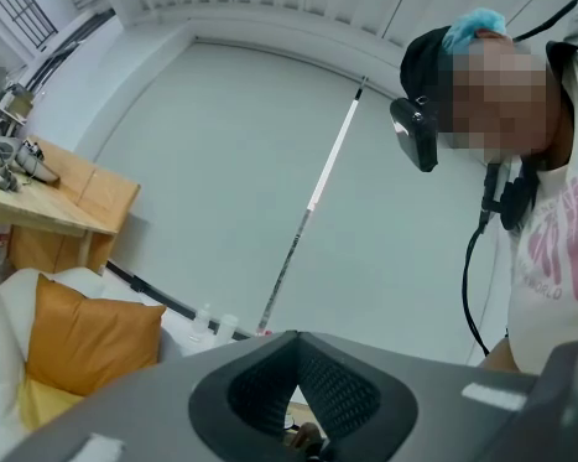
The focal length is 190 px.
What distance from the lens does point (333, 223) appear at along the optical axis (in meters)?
1.105

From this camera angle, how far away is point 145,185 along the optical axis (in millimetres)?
1096

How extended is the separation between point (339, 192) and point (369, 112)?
0.784 meters

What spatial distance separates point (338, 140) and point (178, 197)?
3.669 feet

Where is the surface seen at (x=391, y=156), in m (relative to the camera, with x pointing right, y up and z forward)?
(0.743, 0.556, 1.219)

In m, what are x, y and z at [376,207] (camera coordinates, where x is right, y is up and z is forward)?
(0.568, 0.159, 1.139)

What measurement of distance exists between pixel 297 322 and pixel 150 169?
1.399 metres

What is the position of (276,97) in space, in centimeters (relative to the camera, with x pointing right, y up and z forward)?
(-10.1, 101.2, 126.2)

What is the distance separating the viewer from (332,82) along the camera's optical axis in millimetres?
1320

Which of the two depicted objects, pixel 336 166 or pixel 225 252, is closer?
pixel 225 252

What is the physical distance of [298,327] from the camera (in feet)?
3.246

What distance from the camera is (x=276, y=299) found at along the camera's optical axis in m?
1.014

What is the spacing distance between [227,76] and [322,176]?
47.29 inches

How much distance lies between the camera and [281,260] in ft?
3.458

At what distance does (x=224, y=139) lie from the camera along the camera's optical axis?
1178 mm

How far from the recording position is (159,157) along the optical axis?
44.68 inches

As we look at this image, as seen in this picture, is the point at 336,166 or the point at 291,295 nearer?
the point at 291,295

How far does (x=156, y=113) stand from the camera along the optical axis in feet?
3.943

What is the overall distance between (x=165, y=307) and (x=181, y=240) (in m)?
0.503

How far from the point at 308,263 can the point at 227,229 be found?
1.689 ft

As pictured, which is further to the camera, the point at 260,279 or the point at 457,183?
the point at 457,183
